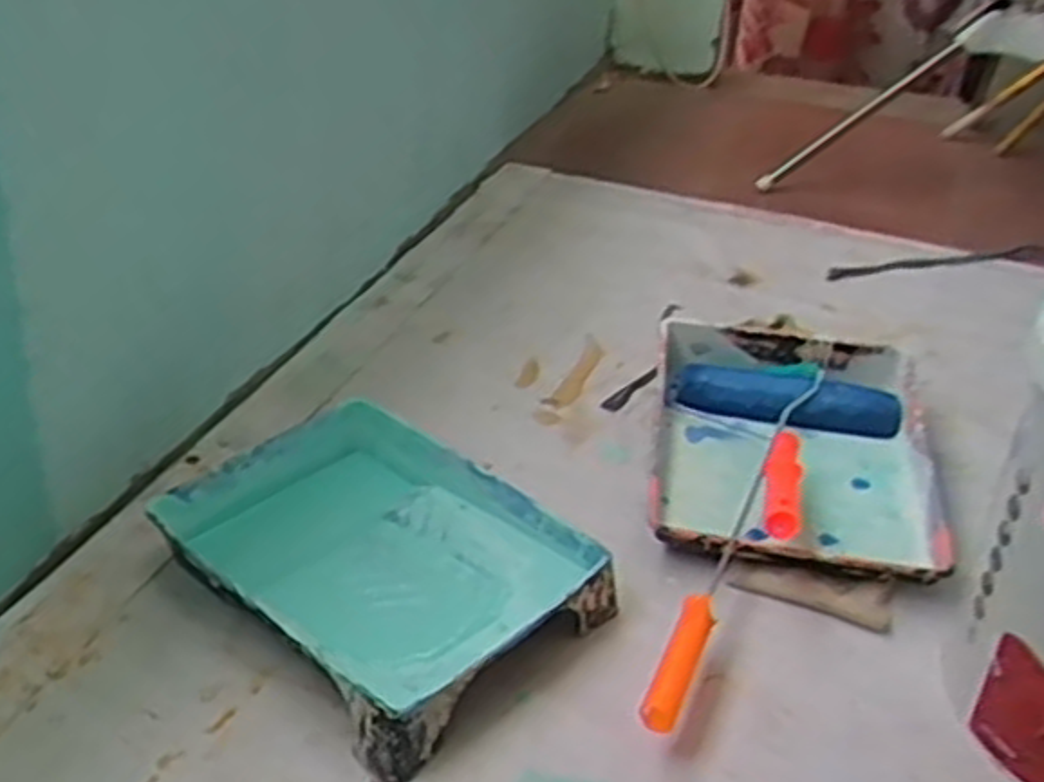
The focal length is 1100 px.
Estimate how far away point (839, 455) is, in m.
1.041
